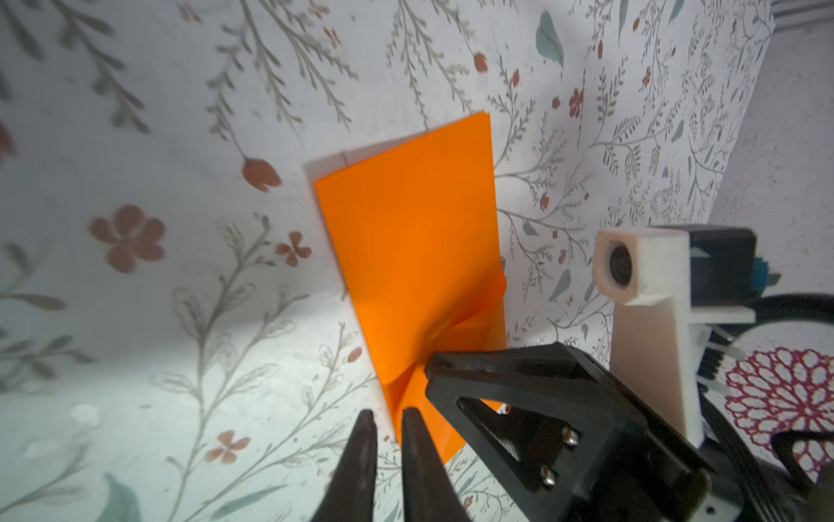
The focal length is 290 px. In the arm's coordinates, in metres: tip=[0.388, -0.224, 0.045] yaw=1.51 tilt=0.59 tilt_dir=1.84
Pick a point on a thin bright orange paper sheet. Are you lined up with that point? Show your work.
Thin bright orange paper sheet: at (406, 205)
Spot straight below the gripper: (335, 356)
Gap right in the picture ~ 0.036 m
Gap up in the picture ~ 0.060 m
Picture right, in the arm's axes = (cos(yaw), sin(yaw)) = (cos(1.51), sin(1.51)) = (0.061, 0.998)
Picture up, in the arm's axes = (-sin(yaw), cos(yaw)) = (-0.998, 0.061)
Move = gap right * picture right + gap up * picture up = 0.036 * (0.061, 0.998) + 0.060 * (-0.998, 0.061) = (-0.058, 0.040) m
New position = tip + move = (0.388, -0.224) + (-0.058, 0.040) = (0.330, -0.184) m
Length of the move = sqrt((-0.058)**2 + 0.040**2) = 0.070 m
Lined up (within 0.02 m)? 0.070 >= 0.02, so no
